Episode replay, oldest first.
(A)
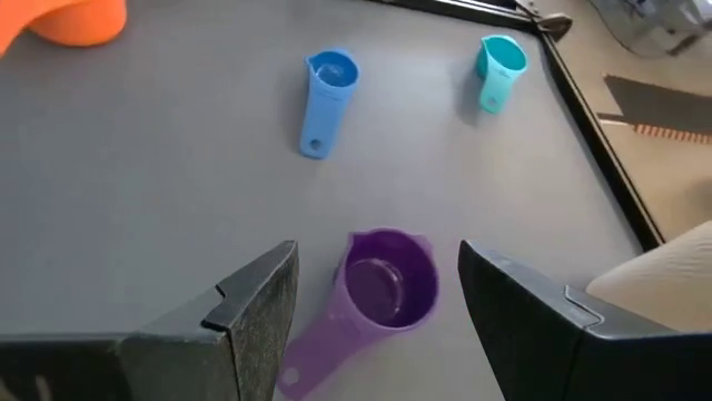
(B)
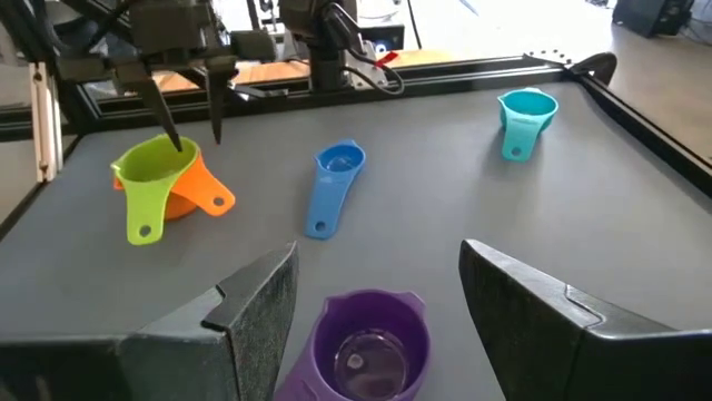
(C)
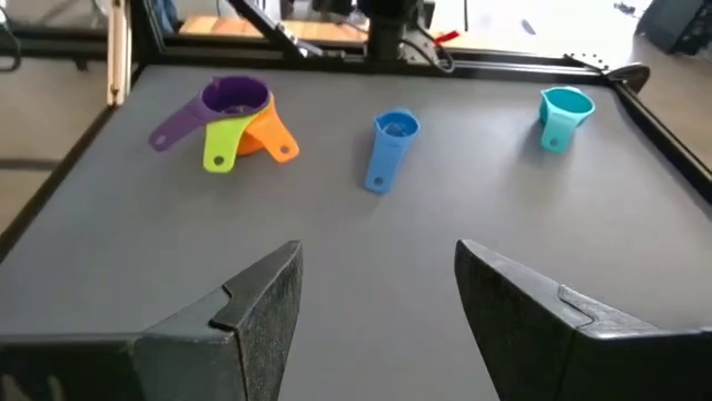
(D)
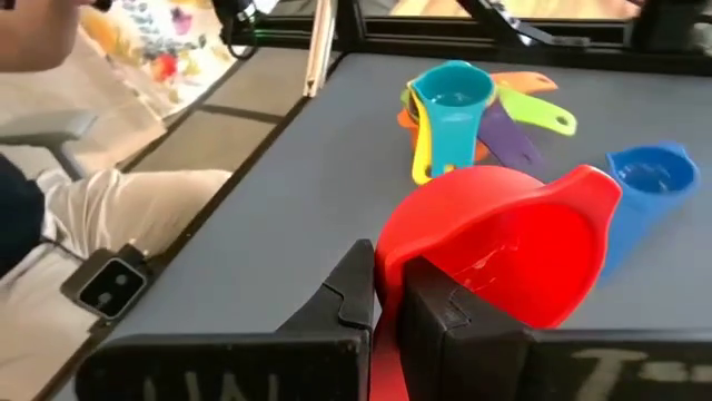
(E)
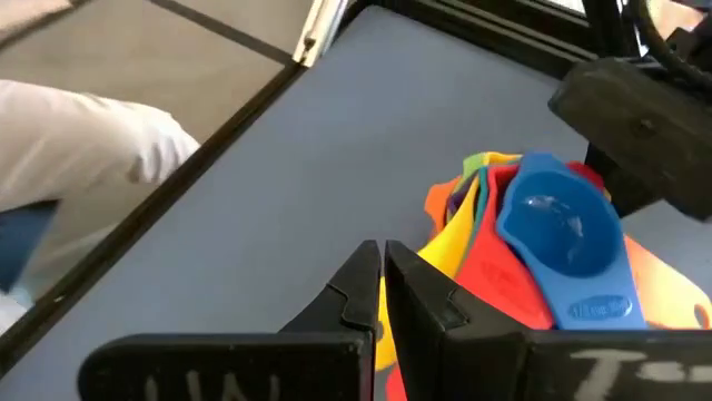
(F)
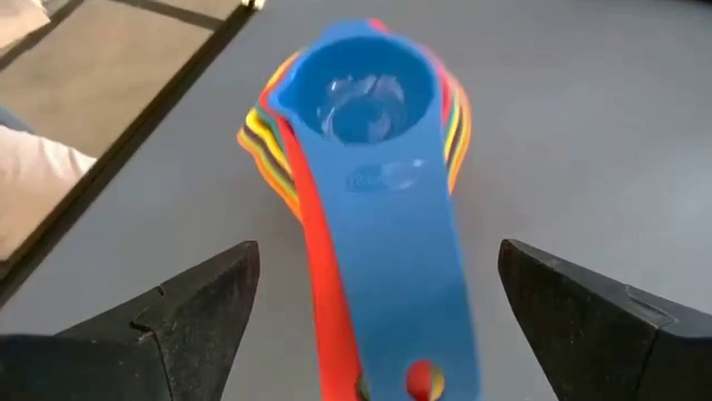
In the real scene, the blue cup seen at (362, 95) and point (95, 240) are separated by 152 millimetres, point to point.
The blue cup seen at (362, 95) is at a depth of 121 millimetres.
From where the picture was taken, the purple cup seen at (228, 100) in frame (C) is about 424 millimetres away.
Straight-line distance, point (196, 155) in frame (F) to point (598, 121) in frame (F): 216 millimetres.
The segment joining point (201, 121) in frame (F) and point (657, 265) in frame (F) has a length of 236 millimetres.
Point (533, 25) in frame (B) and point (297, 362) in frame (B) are 3497 millimetres apart.
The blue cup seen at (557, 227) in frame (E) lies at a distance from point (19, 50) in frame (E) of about 2078 millimetres.
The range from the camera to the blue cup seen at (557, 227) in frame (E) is 161 millimetres.
